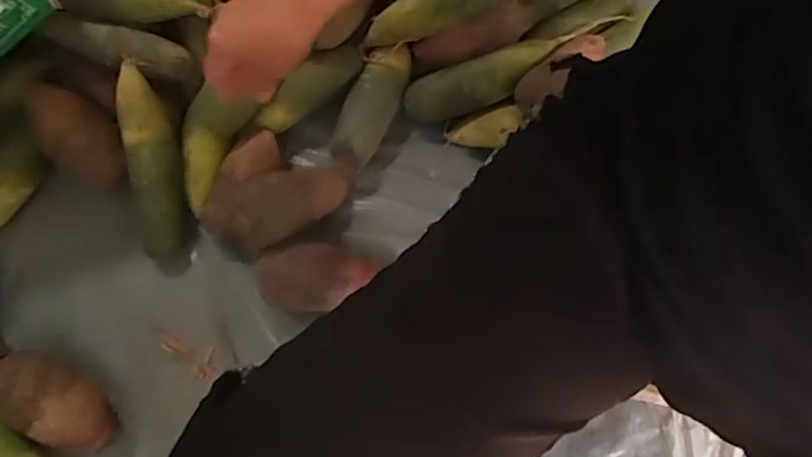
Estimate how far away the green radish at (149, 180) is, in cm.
66.7
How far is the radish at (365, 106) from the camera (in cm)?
69.9
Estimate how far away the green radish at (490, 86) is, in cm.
70.3
